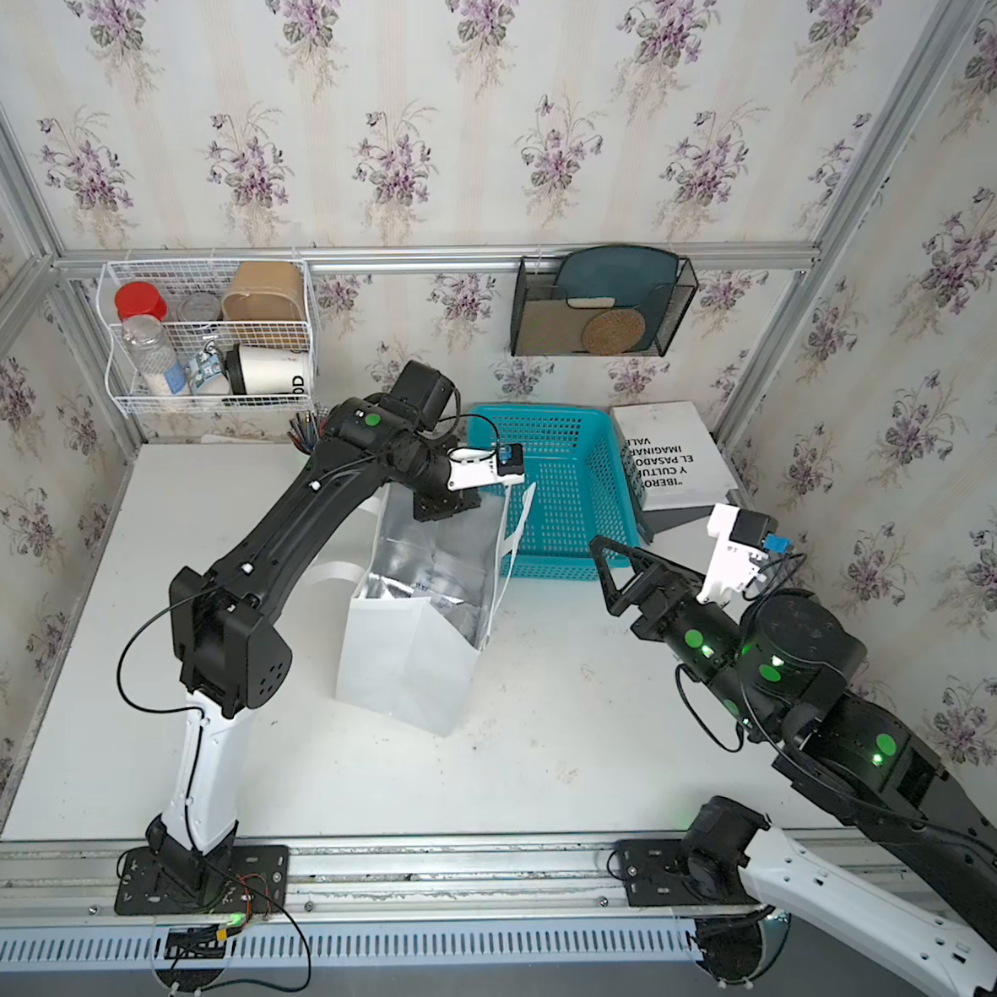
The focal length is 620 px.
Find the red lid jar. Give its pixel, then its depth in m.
(134, 298), 0.940 m
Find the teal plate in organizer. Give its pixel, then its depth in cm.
(623, 278), 94.5 cm
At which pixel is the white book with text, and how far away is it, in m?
(676, 460), 1.087 m
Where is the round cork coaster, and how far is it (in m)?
(605, 332), 0.993 m
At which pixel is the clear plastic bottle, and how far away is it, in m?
(151, 358), 0.933 m
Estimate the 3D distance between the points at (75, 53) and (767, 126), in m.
0.916
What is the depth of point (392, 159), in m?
0.891
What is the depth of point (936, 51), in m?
0.753
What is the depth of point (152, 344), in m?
0.866
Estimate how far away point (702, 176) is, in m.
0.905
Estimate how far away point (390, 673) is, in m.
0.793
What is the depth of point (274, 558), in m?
0.533
